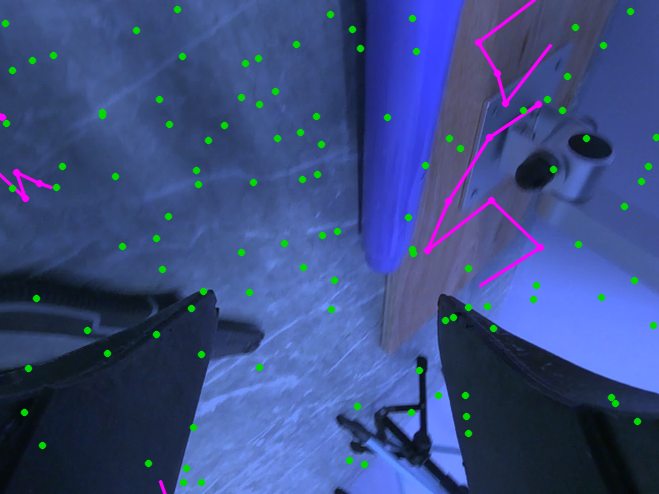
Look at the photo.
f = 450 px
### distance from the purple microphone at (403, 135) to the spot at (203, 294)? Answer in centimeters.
The purple microphone at (403, 135) and the spot at (203, 294) are 11.2 centimetres apart.

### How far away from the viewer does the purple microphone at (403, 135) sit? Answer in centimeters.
The distance between the lens and the purple microphone at (403, 135) is 19.5 centimetres.

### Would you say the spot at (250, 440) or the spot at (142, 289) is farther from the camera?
Out of the spot at (250, 440) and the spot at (142, 289), the one further from the camera is the spot at (250, 440).

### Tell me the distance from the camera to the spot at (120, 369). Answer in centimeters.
From the lens, the spot at (120, 369) is about 8.6 centimetres away.

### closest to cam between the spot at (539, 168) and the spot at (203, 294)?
Between the spot at (539, 168) and the spot at (203, 294), the one closer to the camera is the spot at (203, 294).

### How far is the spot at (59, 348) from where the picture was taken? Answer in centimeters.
Seen from the camera, the spot at (59, 348) lies at a depth of 16.8 centimetres.

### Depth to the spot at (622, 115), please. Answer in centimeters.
The distance between the lens and the spot at (622, 115) is 43.4 centimetres.

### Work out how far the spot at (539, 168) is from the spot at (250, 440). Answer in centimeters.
The distance of the spot at (539, 168) from the spot at (250, 440) is about 30.3 centimetres.

